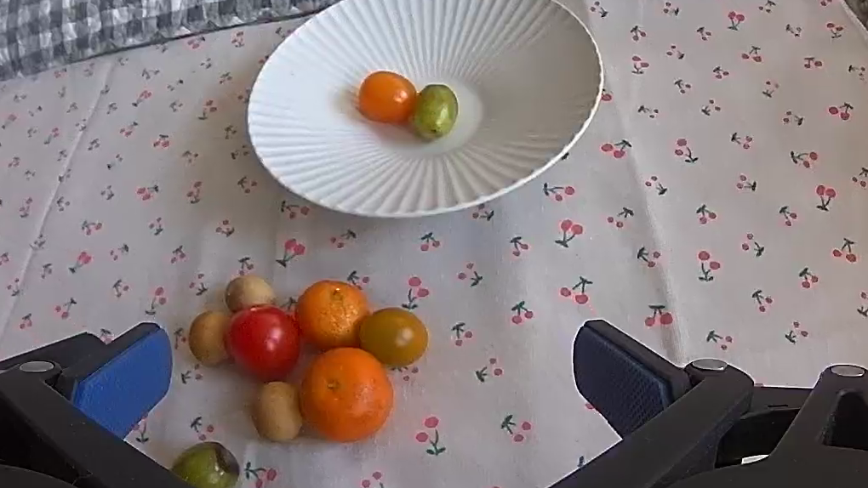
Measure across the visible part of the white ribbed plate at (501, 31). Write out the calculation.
Actual span ≈ 21.4 cm
Edges: (248, 130), (600, 64)
Span in pixels = √((600 − 248)² + (130 − 64)²) = 358 px
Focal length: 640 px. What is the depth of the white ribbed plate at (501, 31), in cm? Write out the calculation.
Depth = focal length × actual span / span in pixels = 640 × 21.4 / 358 = 38.3 cm
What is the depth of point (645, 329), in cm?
28.4
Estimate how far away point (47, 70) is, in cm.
56.9
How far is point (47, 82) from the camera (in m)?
0.55
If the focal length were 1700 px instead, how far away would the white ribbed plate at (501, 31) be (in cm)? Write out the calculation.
Depth = focal length × actual span / span in pixels = 1700 × 21.4 / 358 = 101.6 cm
